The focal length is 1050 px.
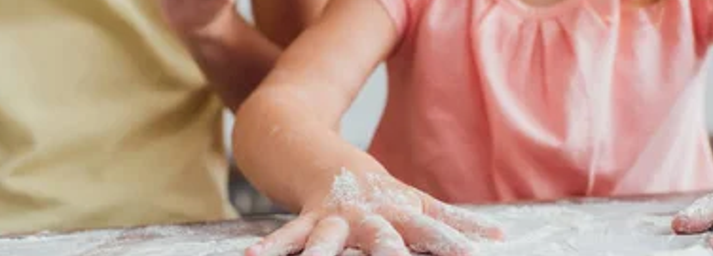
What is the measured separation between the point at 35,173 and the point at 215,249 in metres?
0.37

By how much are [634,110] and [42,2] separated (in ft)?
1.78

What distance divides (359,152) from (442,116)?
259 millimetres

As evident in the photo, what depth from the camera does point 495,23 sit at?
3.07 feet

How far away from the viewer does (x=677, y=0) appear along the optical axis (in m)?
0.93

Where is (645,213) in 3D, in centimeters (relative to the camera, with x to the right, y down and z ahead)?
(19, 6, 73)

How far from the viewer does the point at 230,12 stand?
912 millimetres

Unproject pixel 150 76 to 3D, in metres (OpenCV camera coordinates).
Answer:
(-0.19, -0.05, 0.97)

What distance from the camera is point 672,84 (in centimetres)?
95

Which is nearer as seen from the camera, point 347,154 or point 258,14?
point 347,154

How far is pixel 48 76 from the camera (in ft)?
3.10

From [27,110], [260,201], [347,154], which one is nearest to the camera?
[347,154]

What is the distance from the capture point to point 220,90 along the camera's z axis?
0.96 m

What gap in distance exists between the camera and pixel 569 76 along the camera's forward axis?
93 centimetres

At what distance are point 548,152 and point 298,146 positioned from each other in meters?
0.29

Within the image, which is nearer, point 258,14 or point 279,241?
point 279,241

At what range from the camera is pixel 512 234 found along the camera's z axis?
65cm

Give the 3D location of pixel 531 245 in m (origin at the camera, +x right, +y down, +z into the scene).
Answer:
(0.10, 0.07, 0.61)

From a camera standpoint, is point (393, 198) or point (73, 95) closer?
point (393, 198)

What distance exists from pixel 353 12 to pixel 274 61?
0.13m

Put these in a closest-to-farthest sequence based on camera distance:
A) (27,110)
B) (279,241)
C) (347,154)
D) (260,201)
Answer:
(279,241)
(347,154)
(27,110)
(260,201)

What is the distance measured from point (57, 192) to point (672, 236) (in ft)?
1.74

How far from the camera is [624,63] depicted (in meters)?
0.94
